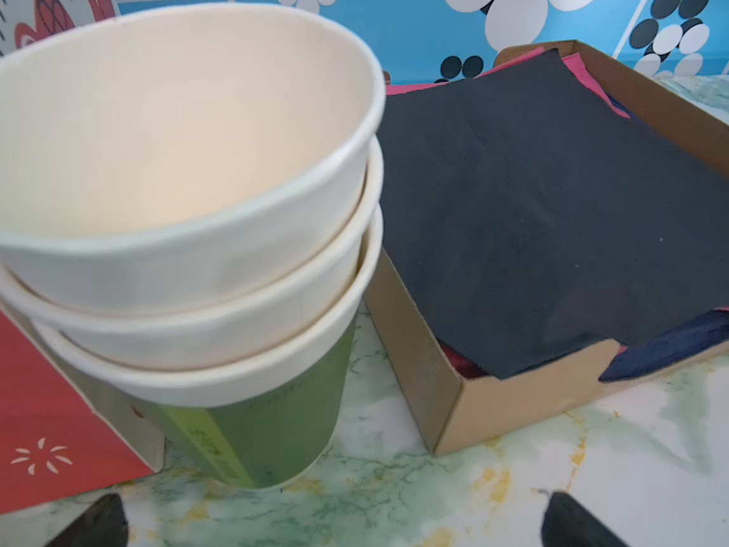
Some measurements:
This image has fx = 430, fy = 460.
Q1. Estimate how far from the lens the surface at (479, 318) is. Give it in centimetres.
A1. Maybe 17.1cm.

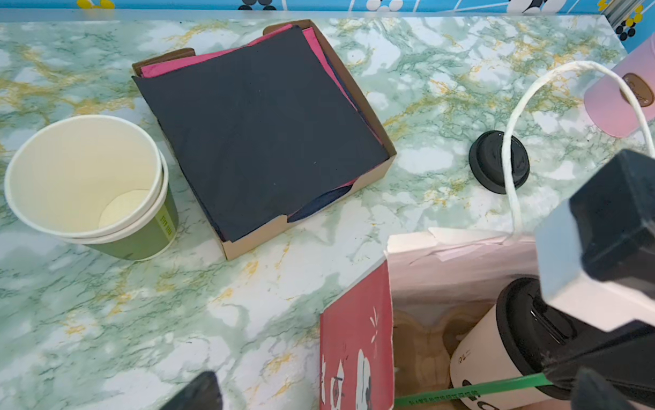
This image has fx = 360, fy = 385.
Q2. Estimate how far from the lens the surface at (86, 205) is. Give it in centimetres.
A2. Maybe 34.2cm.

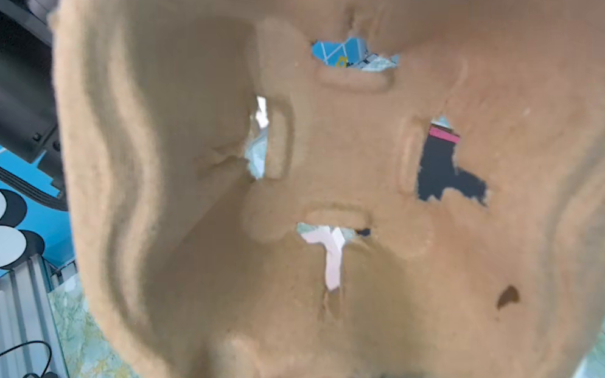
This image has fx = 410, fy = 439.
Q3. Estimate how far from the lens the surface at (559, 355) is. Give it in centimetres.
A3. Maybe 8.3cm.

